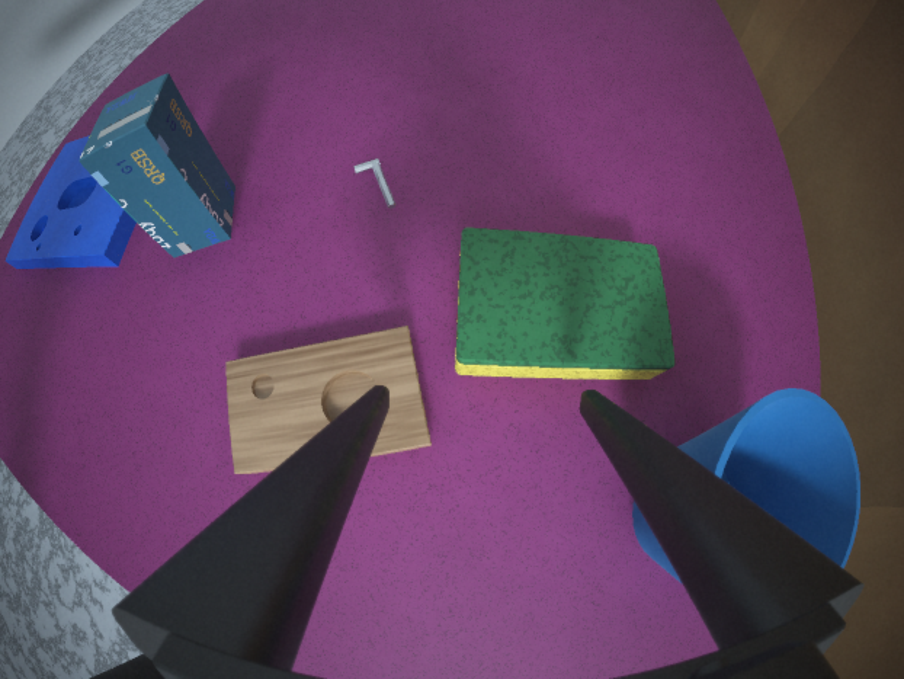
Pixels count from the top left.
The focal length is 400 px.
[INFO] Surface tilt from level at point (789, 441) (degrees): 80
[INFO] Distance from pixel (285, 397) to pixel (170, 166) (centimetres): 12.2
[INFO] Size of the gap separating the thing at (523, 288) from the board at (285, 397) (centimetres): 1.7
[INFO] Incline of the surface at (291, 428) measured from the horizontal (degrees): 0
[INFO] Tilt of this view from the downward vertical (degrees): 18
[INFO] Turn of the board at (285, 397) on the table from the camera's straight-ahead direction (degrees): 76
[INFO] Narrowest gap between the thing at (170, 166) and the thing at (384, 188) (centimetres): 8.0
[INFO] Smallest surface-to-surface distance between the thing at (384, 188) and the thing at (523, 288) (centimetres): 4.8
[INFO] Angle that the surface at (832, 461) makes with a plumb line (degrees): 10
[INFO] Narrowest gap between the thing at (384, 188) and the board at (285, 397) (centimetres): 7.4
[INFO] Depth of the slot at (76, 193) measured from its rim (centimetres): 1.3
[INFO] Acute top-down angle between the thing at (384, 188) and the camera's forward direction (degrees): 24
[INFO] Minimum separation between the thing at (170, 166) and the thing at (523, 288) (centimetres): 13.6
